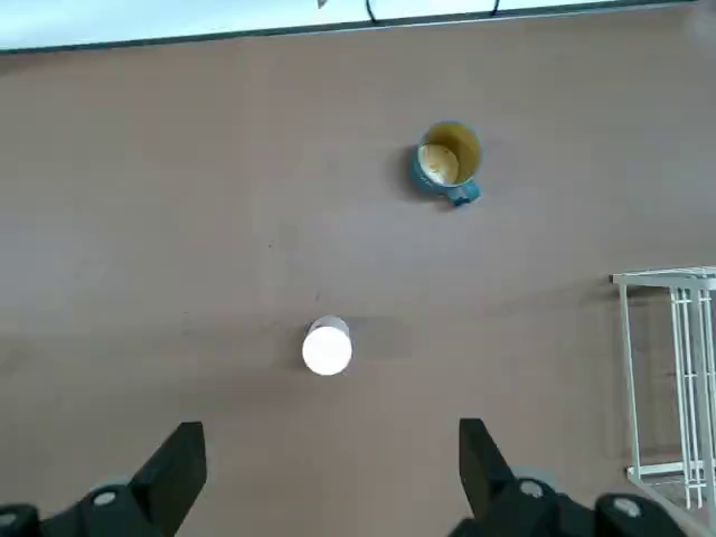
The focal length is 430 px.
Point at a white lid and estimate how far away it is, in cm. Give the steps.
Location: (327, 346)
Opposite edges: (309, 333), (343, 367)
Size in pixels = √((343 − 309)² + (367 − 333)²) = 48 px
Physical size ≈ 5.6 cm
Depth = focal length × physical size ÷ size in pixels = 430 × 5.6 ÷ 48 = 50.2 cm
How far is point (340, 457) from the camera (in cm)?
62.3
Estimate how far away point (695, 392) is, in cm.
62.4
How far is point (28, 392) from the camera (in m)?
0.606
